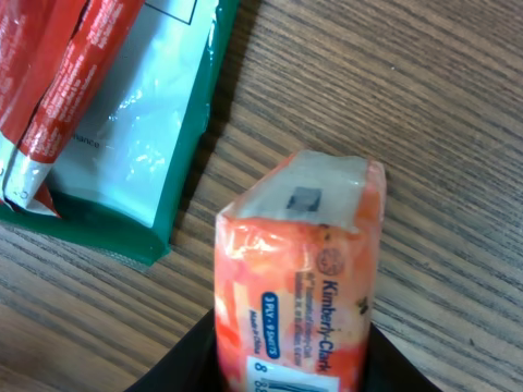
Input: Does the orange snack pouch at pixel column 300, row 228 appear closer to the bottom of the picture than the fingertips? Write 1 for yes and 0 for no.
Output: 0.
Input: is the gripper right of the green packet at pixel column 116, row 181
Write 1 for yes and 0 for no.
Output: 1
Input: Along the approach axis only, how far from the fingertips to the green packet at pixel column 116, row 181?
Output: ~23 millimetres.
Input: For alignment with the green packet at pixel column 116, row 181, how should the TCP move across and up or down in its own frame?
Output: 50 millimetres to the left, 32 millimetres up.
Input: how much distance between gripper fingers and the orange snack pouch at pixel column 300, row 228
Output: ~50 millimetres.
